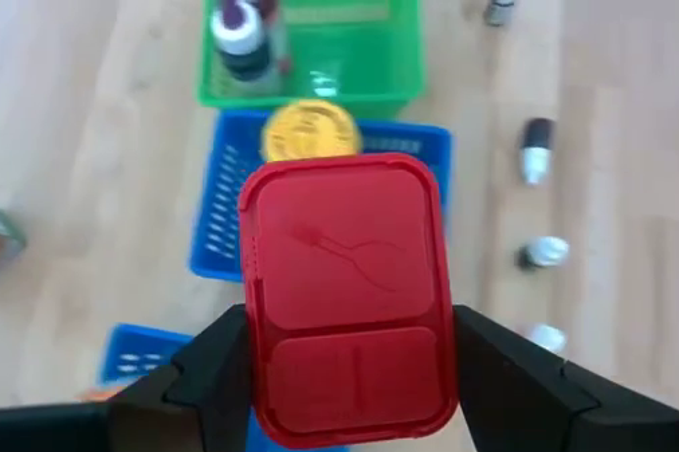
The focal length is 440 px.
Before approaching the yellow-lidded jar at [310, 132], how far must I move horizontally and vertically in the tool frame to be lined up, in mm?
left 12 / up 34
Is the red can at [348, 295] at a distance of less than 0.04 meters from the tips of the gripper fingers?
Yes
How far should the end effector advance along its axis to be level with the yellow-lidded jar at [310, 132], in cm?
13.2
